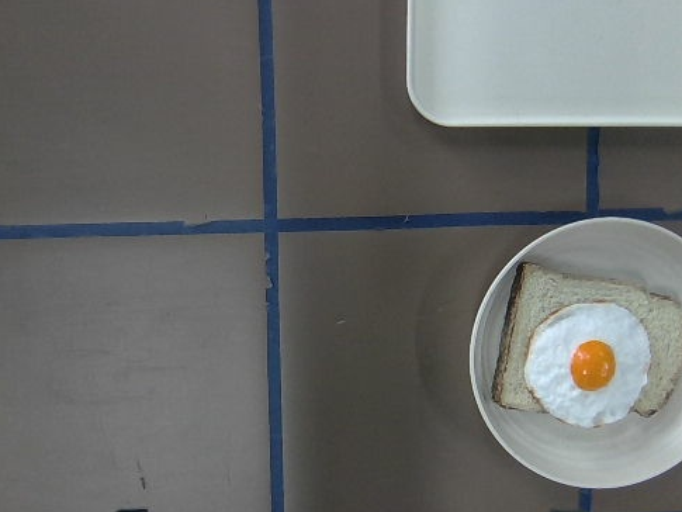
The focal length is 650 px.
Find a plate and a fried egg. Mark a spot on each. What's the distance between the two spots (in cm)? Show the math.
Plate: pixel (625, 452), depth ≈ 49.2 cm
Fried egg: pixel (588, 352), depth ≈ 46.5 cm
Gap across the image ≈ 8.8 cm
Depth gap = 49.2 - 46.5 = 2.7 cm
Distance = sqrt(gap across the image^2 + depth gap^2) = sqrt(8.8^2 + 2.7^2) = 9.2 cm
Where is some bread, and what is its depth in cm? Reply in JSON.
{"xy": [540, 290], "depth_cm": 47.0}
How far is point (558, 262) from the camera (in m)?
0.48
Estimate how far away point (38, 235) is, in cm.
48.0
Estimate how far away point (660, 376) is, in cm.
48.2
